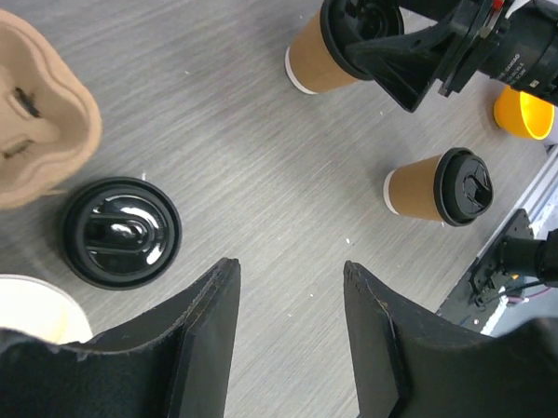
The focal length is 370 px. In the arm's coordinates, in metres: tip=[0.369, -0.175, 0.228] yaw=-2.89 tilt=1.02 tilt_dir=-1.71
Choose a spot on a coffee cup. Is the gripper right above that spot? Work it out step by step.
Coffee cup: at (445, 187)
Going straight down, the gripper lands at: (178, 249)
Gap right in the image ≈ 0.263 m
Gap up in the image ≈ 0.063 m
Image right, in the arm's axes = (cos(yaw), sin(yaw)) = (cos(-2.89), sin(-2.89)) = (-0.969, -0.249)
Image up, in the arm's axes = (-sin(yaw), cos(yaw)) = (0.249, -0.969)
Move = gap right × image right + gap up × image up = 0.263 × (-0.969, -0.249) + 0.063 × (0.249, -0.969) = (-0.239, -0.127) m
Target = tip + move = (0.369, -0.175) + (-0.239, -0.127) = (0.130, -0.302) m
Length of the move = √((-0.239)² + (-0.127)²) = 0.271 m
Lined up (within 0.02 m)? 0.271 ≥ 0.02, so no
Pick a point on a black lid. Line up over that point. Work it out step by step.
Black lid: at (121, 226)
Going straight down, the gripper lands at: (178, 249)
Gap right in the image ≈ -0.045 m
Gap up in the image ≈ 0.019 m
Image right, in the arm's axes = (cos(yaw), sin(yaw)) = (cos(-2.89), sin(-2.89)) = (-0.969, -0.249)
Image up, in the arm's axes = (-sin(yaw), cos(yaw)) = (0.249, -0.969)
Move = gap right × image right + gap up × image up = -0.045 × (-0.969, -0.249) + 0.019 × (0.249, -0.969) = (0.048, -0.007) m
Target = tip + move = (0.369, -0.175) + (0.048, -0.007) = (0.417, -0.182) m
Length of the move = √(0.048² + (-0.007)²) = 0.049 m
Lined up before moving (within 0.02 m)? 0.049 ≥ 0.02, so no
